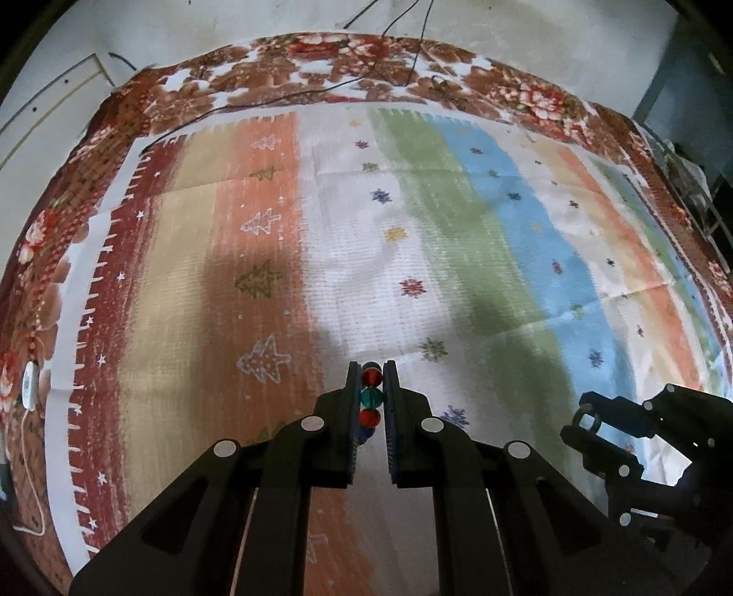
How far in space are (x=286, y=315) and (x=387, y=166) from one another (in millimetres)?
228

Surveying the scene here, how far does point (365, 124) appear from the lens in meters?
0.37

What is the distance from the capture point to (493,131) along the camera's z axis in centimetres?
43.8

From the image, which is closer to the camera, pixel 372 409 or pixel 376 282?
pixel 372 409

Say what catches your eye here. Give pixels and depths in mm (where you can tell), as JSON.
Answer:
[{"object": "ring", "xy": [584, 417]}, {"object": "striped cloth", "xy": [458, 239], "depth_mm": 280}]

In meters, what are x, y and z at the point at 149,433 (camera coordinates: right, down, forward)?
(-0.171, 0.101, 0.149)

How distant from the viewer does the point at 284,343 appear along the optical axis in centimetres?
20.4

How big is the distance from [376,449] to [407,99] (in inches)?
22.38

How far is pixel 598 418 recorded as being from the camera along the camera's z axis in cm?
11.7

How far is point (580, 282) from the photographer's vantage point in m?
0.28

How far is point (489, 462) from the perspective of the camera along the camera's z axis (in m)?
0.07

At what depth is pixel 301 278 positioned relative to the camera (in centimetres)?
23.2

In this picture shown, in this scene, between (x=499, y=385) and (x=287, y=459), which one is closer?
(x=287, y=459)

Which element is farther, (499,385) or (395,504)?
(499,385)

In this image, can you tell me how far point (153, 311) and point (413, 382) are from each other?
0.23m

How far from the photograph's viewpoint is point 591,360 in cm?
23.0

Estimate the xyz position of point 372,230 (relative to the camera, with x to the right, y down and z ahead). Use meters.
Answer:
(0.001, -0.071, 0.268)

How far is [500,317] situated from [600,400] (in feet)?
0.43
